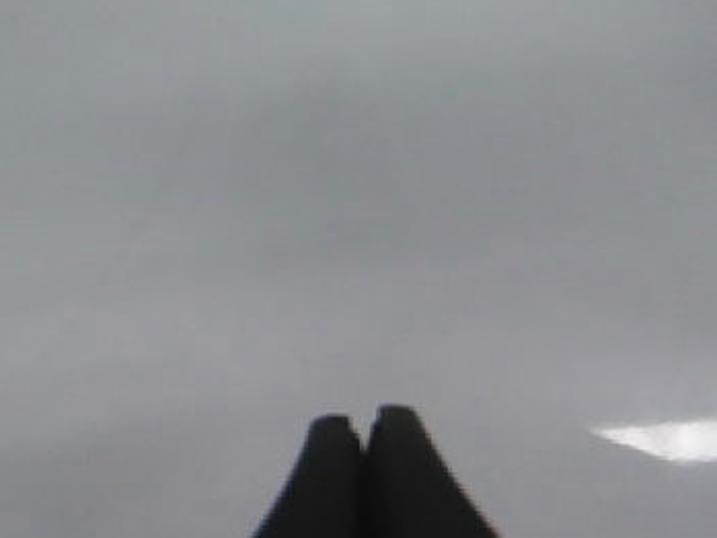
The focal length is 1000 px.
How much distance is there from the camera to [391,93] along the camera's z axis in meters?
0.193

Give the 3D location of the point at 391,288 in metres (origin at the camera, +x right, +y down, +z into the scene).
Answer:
(0.006, 0.004, 0.192)

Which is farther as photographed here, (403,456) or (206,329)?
(206,329)

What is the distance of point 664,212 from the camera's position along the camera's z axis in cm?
18.6

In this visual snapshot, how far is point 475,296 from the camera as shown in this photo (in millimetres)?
190

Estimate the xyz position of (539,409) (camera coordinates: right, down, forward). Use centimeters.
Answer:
(3.3, 2.6, 18.7)

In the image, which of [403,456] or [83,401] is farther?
[83,401]

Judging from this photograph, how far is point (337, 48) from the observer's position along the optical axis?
0.639 feet

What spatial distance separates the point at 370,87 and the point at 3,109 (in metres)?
0.074

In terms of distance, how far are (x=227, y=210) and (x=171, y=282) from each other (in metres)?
0.018

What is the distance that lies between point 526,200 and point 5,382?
0.107 meters

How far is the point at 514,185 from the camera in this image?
0.190 metres

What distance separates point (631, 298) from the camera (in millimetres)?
186

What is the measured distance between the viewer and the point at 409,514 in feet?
0.296

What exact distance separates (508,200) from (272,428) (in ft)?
0.205

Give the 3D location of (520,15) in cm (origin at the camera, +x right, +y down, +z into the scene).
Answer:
(3.1, -4.9, 19.1)

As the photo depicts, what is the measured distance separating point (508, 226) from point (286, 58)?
54mm

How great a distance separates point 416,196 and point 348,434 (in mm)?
92

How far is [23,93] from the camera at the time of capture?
0.662ft

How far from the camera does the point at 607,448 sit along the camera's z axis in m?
0.185
